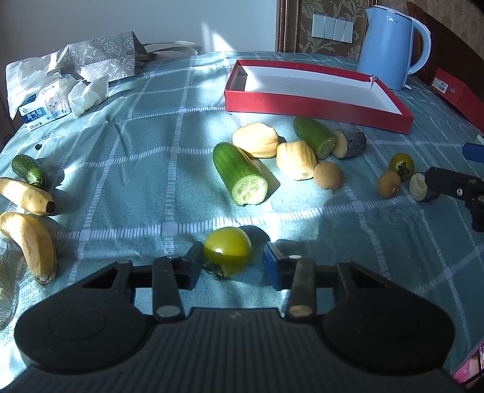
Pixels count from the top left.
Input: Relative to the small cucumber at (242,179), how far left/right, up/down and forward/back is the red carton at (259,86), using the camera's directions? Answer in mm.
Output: Right by 40 millimetres, up by 186 millimetres, forward by 199 millimetres
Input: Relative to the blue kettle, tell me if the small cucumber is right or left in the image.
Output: Left
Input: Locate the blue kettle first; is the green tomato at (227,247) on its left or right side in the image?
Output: Left
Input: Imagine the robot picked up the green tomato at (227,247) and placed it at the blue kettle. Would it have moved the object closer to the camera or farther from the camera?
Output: Farther
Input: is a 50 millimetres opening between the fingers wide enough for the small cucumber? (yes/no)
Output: Yes
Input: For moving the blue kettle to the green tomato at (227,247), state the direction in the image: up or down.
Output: Down
